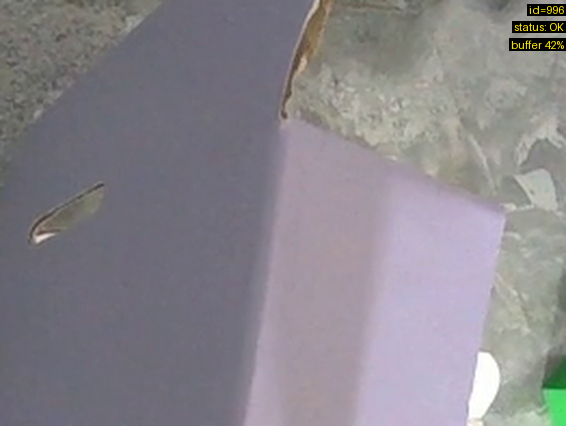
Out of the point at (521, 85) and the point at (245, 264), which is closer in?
The point at (245, 264)

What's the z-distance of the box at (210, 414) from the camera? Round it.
9 centimeters

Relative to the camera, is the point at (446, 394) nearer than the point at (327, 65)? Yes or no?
Yes

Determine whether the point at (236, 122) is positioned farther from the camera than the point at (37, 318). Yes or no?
No

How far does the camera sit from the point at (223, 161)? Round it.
11 centimeters

